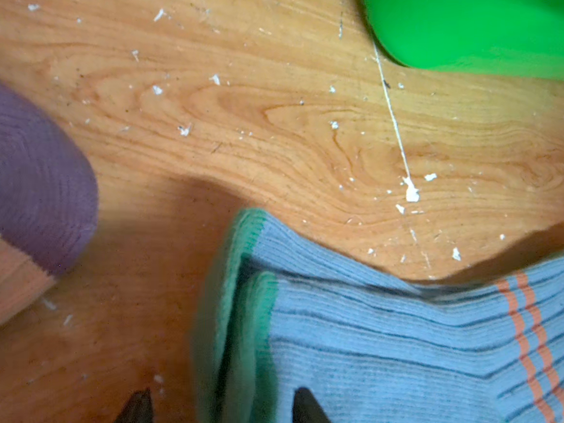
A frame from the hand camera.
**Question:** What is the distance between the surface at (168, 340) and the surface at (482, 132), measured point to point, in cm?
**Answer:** Estimated: 23.9 centimetres.

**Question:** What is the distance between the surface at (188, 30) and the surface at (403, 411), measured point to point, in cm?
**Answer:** Estimated: 17.2 centimetres.

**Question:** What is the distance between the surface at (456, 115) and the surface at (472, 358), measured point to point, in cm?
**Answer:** Estimated: 13.8 centimetres.

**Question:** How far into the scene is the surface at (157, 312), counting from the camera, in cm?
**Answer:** The depth is 10.3 centimetres.

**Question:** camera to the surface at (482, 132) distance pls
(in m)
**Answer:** 0.248 metres, roughly.

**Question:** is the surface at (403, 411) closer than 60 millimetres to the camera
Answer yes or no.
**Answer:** No.

